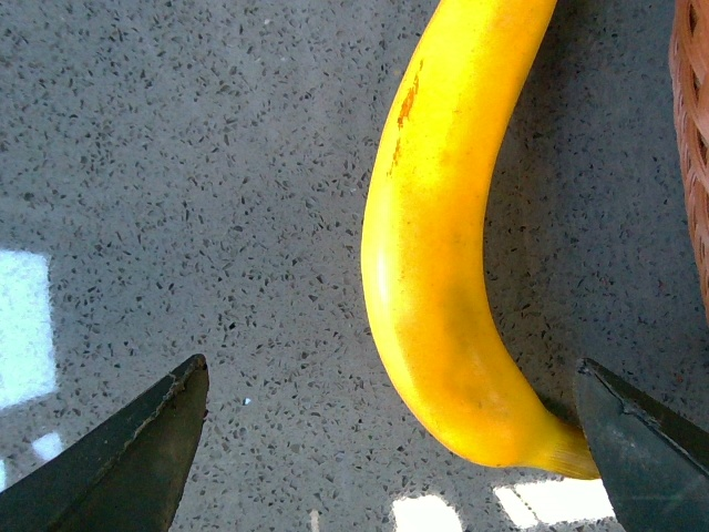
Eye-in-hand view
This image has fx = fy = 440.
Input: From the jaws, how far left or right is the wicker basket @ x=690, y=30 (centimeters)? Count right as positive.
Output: 8.5
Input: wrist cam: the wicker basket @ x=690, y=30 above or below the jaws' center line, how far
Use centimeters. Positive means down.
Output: -6.7
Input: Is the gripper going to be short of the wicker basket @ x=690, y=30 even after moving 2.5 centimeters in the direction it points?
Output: Yes
